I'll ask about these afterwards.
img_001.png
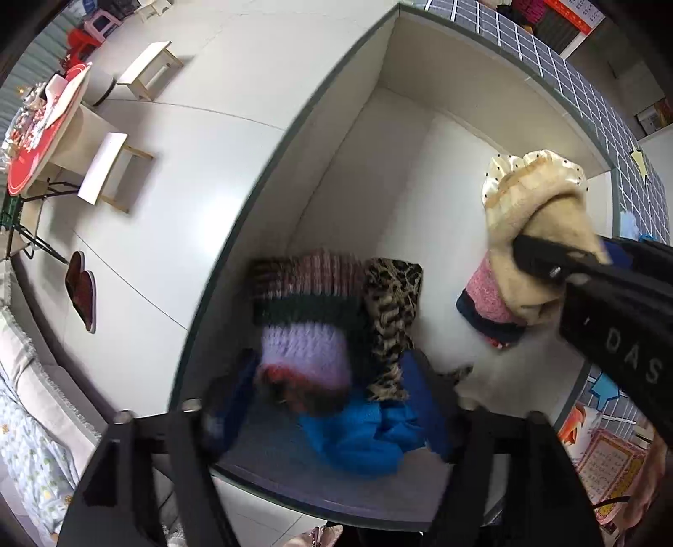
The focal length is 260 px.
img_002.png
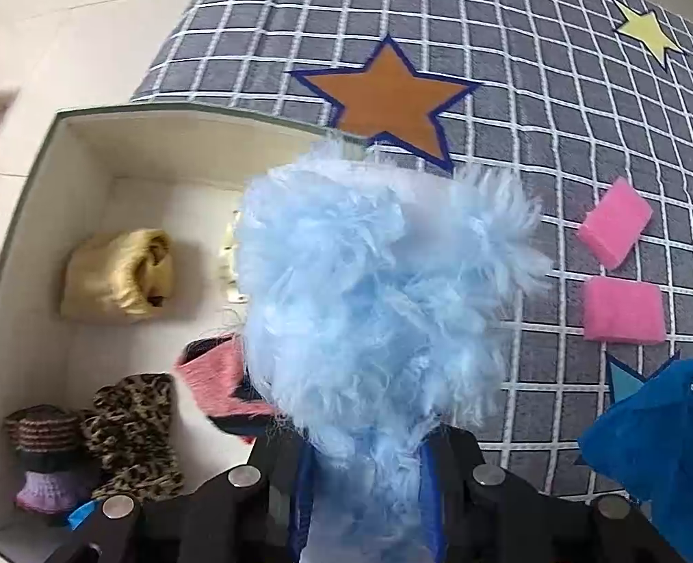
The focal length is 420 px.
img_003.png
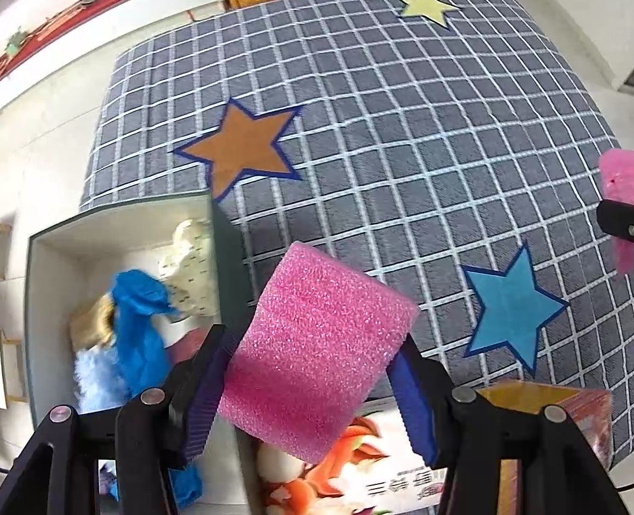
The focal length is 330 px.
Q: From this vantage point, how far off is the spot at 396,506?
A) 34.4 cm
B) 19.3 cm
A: B)
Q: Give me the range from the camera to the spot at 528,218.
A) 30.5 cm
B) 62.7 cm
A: A)
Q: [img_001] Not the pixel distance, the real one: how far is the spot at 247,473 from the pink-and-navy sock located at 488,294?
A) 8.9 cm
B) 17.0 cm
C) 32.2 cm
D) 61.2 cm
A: B)
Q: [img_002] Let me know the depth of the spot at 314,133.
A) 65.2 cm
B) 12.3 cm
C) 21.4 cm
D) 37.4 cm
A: C)
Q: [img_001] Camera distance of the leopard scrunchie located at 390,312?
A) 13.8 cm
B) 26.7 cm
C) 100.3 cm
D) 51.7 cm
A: A)
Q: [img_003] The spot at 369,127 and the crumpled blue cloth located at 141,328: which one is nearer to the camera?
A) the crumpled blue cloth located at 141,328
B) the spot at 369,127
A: A)
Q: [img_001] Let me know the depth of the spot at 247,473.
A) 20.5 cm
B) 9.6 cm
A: B)
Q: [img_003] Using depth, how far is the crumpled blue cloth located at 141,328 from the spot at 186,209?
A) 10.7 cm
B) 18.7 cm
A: A)
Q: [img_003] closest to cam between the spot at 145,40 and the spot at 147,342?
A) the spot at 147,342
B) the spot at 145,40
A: A)
